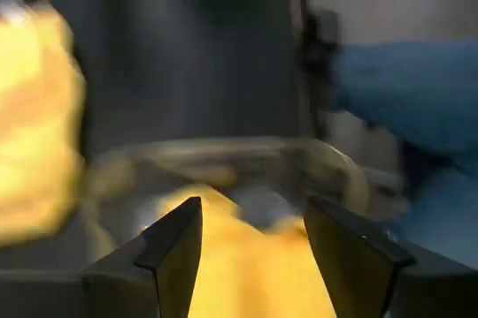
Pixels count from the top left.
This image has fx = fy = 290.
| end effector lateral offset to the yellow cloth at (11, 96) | Left by 20 centimetres |
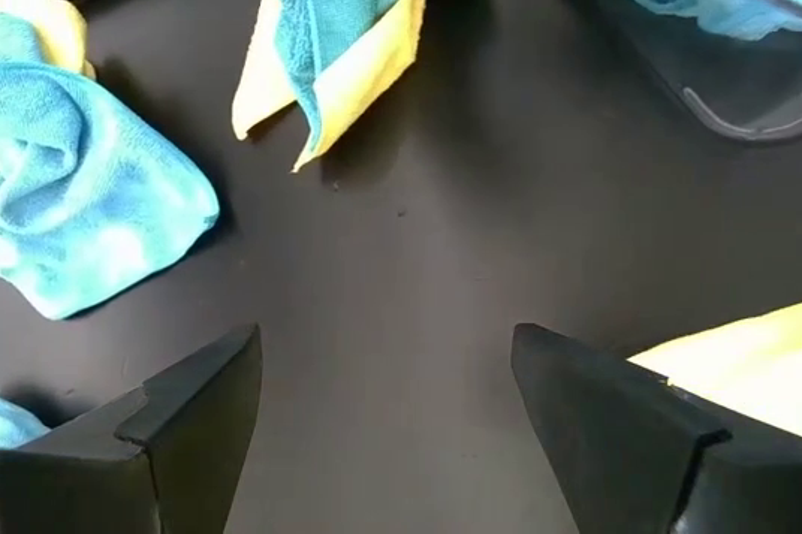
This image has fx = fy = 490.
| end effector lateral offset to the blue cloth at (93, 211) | Left by 18 centimetres |
